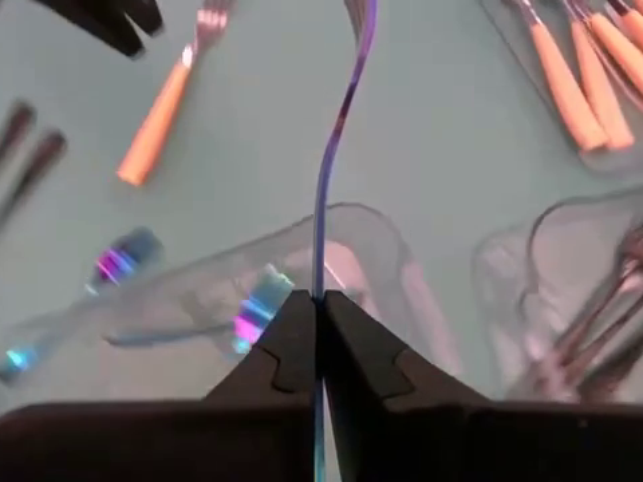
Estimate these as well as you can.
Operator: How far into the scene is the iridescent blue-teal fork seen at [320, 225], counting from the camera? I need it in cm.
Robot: about 35.2 cm
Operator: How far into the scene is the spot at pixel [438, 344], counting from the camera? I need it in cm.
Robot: about 34.8 cm
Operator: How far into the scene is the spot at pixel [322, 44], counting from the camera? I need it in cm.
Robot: about 36.4 cm
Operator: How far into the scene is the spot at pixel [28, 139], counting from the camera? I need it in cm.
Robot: about 34.5 cm
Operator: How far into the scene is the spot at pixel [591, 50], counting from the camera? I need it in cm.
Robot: about 35.5 cm
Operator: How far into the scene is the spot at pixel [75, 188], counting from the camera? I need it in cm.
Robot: about 34.4 cm
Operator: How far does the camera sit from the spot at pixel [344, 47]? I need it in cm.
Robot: about 36.4 cm
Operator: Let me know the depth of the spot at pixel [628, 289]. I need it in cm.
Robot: about 35.1 cm
